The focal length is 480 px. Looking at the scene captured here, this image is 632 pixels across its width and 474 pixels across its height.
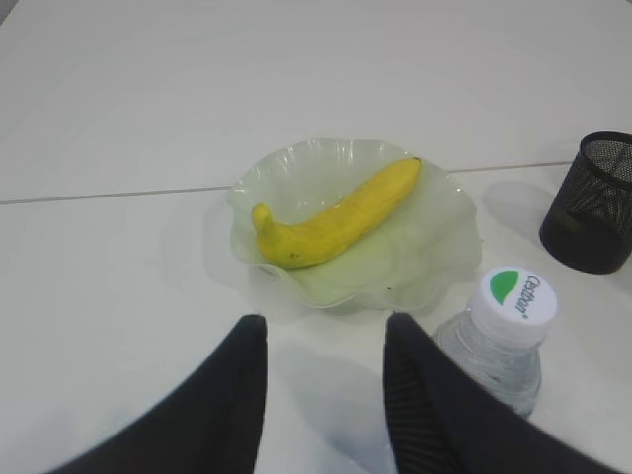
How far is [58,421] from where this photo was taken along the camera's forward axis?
331 millimetres

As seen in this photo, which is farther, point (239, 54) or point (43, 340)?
point (239, 54)

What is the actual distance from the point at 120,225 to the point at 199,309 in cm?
13.3

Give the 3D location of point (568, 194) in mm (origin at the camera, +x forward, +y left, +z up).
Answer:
(440, -226, 24)

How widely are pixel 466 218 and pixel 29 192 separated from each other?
43.1 centimetres

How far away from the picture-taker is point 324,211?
45.2cm

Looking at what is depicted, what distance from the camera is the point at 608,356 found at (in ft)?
1.280

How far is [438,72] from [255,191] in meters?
0.431

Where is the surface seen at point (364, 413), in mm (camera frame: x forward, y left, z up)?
(345, -34, -136)

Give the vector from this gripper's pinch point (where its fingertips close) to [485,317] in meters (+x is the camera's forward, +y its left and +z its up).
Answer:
(0.080, -0.066, -0.004)

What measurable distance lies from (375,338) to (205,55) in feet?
1.771

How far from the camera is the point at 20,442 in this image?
31.9 centimetres

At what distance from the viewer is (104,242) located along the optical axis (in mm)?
453

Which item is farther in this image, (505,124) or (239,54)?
(239,54)

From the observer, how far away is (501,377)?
0.212m

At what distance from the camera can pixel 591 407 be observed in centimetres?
35.8

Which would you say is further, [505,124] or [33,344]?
[505,124]

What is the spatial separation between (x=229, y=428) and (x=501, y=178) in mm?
534

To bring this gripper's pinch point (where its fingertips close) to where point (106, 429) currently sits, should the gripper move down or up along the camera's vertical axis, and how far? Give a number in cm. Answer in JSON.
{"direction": "down", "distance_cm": 10.4}

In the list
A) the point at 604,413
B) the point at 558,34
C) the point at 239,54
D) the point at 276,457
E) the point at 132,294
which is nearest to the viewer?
the point at 276,457

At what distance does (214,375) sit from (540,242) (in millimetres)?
462

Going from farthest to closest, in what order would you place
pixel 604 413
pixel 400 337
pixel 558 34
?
pixel 558 34, pixel 604 413, pixel 400 337

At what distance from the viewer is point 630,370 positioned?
15.04 inches

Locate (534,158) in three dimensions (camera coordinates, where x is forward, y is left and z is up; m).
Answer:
(0.592, -0.264, 0.075)

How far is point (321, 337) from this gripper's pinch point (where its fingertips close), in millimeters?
275

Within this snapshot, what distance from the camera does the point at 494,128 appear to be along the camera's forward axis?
635 mm

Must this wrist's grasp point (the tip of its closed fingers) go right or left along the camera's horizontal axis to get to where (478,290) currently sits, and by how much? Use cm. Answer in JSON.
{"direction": "right", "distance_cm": 6.5}
